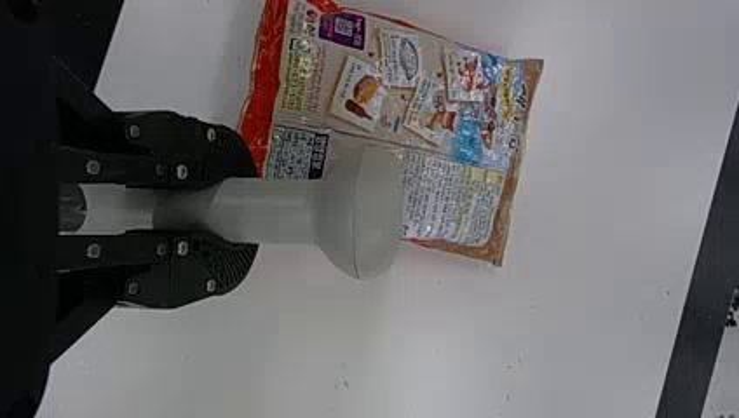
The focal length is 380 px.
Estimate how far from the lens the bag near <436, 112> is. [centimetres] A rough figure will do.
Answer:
about 26 centimetres
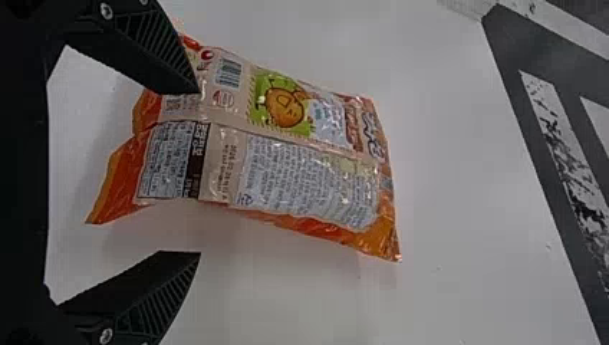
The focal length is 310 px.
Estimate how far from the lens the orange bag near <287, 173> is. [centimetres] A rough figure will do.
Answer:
about 22 centimetres
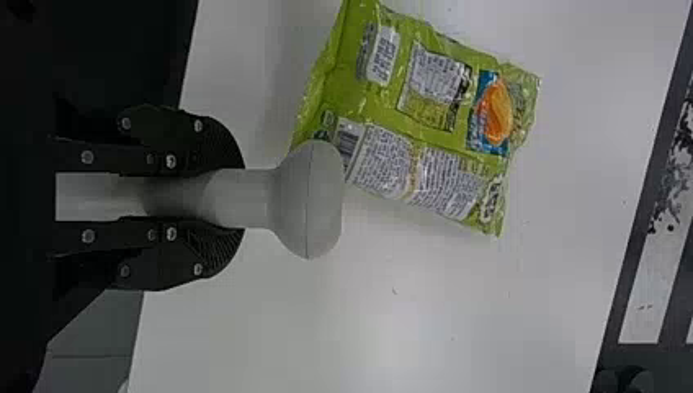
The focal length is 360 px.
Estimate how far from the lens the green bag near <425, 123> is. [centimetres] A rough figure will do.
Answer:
about 30 centimetres
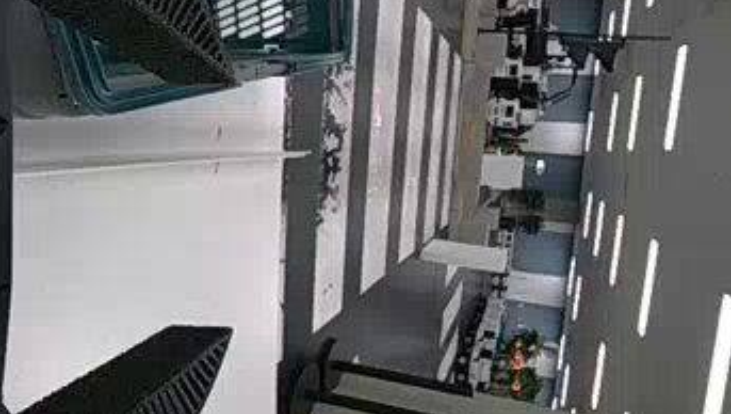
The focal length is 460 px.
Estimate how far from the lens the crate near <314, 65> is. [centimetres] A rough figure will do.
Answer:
about 38 centimetres
